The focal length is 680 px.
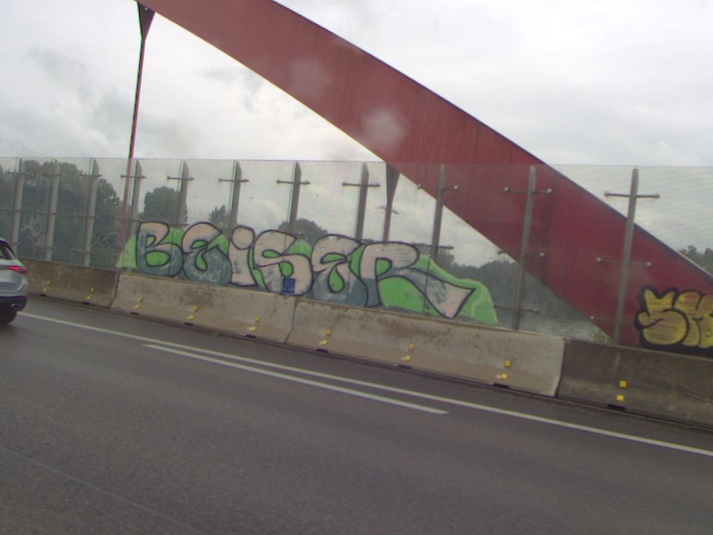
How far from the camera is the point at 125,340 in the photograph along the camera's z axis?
1265 centimetres

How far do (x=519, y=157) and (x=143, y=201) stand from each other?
422 inches

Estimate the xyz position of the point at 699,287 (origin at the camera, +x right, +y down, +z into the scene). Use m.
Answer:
(6.18, 0.33, 12.03)

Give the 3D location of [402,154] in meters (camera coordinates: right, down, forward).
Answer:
(1.09, -2.51, 15.79)

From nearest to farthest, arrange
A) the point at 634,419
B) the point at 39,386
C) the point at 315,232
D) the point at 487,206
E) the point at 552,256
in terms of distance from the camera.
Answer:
1. the point at 39,386
2. the point at 634,419
3. the point at 552,256
4. the point at 487,206
5. the point at 315,232

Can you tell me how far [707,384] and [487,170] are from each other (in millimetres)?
6204

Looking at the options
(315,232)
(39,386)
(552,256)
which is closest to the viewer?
(39,386)

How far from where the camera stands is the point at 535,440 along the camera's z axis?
7948 mm

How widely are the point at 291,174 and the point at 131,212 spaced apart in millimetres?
5854

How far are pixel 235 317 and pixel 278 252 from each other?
189cm

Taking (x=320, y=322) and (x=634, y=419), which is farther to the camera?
(x=320, y=322)

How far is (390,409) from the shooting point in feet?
28.9

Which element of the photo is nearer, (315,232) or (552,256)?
(552,256)

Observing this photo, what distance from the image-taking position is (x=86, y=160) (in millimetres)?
21107

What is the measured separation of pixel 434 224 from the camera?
14.5 m

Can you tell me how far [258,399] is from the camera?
8.37m

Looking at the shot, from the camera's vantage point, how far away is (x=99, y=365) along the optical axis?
949 cm

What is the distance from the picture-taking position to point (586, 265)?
13.2 meters

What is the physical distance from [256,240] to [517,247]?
6.66 m

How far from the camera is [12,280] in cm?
1129

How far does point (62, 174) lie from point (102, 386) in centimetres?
1570

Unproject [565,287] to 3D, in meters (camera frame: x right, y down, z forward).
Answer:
(4.18, 0.39, 13.40)

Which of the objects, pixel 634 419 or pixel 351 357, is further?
pixel 351 357
